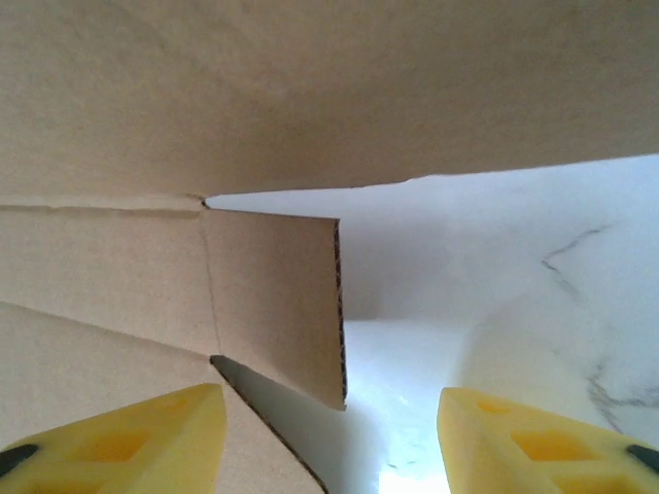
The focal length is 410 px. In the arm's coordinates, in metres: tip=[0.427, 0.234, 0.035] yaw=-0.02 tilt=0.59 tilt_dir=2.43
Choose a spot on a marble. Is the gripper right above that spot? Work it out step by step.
Marble: pixel (509, 283)
Going straight down, the gripper lands at: (366, 377)
Gap right in the picture ≈ 0.034 m
Gap up in the picture ≈ 0.029 m
Picture right, in the arm's axes = (cos(yaw), sin(yaw)) = (cos(-0.02), sin(-0.02)) = (1.000, -0.020)
Picture up, in the arm's axes = (-sin(yaw), cos(yaw)) = (0.020, 1.000)
Move = gap right * picture right + gap up * picture up = 0.034 * (1.000, -0.020) + 0.029 * (0.020, 1.000) = (0.035, 0.028) m
New position = tip + move = (0.427, 0.234) + (0.035, 0.028) = (0.462, 0.262) m
Distance to move = sqrt(0.035^2 + 0.028^2) = 0.045 m
Lined up (within 0.02 m)? 0.045 >= 0.02, so no
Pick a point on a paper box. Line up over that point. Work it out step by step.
Paper box: pixel (85, 249)
Going straight down, the gripper lands at: (366, 377)
Gap right in the picture ≈ -0.108 m
Gap up in the picture ≈ 0.032 m
Picture right, in the arm's axes = (cos(yaw), sin(yaw)) = (cos(-0.02), sin(-0.02)) = (1.000, -0.020)
Picture up, in the arm's axes = (-sin(yaw), cos(yaw)) = (0.020, 1.000)
Move = gap right * picture right + gap up * picture up = -0.108 * (1.000, -0.020) + 0.032 * (0.020, 1.000) = (-0.107, 0.034) m
New position = tip + move = (0.427, 0.234) + (-0.107, 0.034) = (0.320, 0.268) m
Distance to move = sqrt((-0.107)^2 + 0.034^2) = 0.112 m
Lined up to begin with (within 0.02 m)? 0.112 >= 0.02, so no
